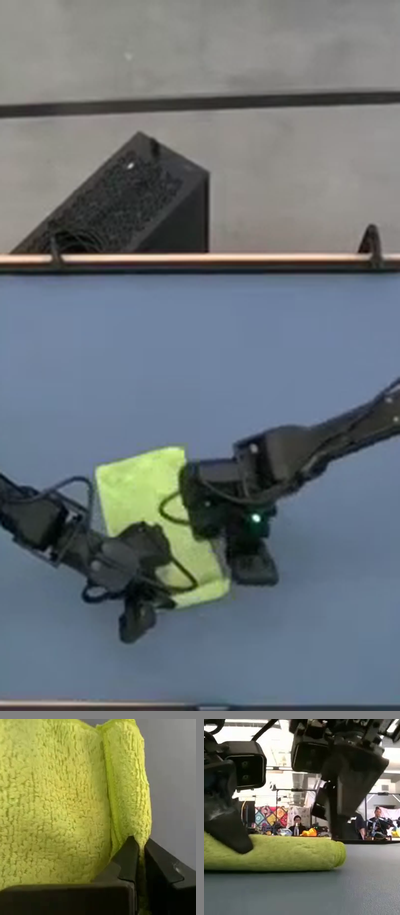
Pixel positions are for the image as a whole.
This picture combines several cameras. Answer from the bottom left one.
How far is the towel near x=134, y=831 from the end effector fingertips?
about 0.5 inches
